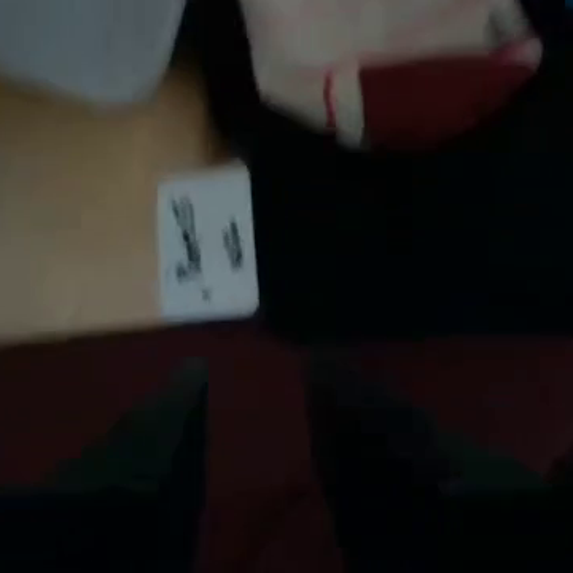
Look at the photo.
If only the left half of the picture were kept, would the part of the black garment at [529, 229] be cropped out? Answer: Yes
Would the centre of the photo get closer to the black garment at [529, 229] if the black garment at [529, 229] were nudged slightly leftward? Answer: Yes
